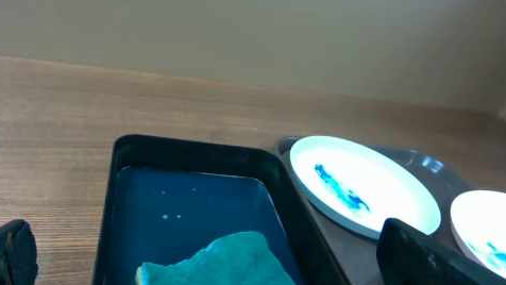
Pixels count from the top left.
1. How far are you from the tray at pixel (212, 183)? Measure from the fingertips.
approx 29.5 cm
2. How big a vertical shift, in the gripper's own frame, aims the gripper at the green sponge at pixel (233, 275)?
Offset is 14.6 cm down.
3. What is the separation between the fingertips and the white plate at pixel (360, 188)?
My estimate: 40.5 cm.
4. Find the depth of the green sponge at pixel (233, 275).
Close to 25.4 cm.
5. What's the sideways correction so the jaws line up with the green sponge at pixel (233, 275)?
2.0 cm to the right, approximately.
